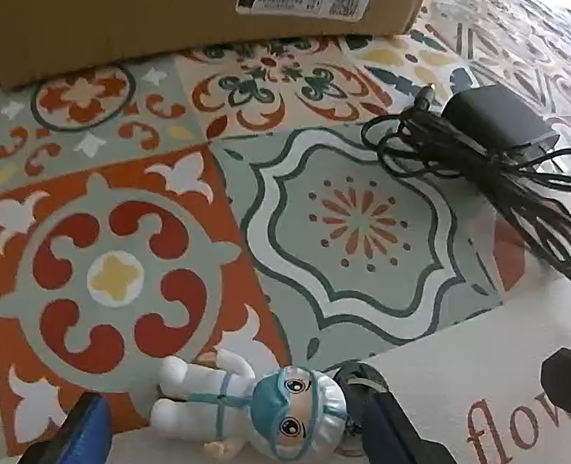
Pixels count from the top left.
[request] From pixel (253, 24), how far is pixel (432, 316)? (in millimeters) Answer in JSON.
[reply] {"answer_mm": 160}
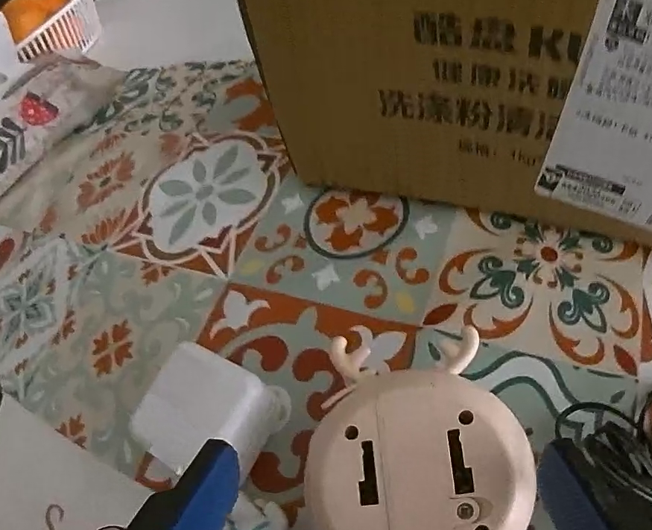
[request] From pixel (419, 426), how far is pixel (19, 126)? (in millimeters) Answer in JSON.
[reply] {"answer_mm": 378}
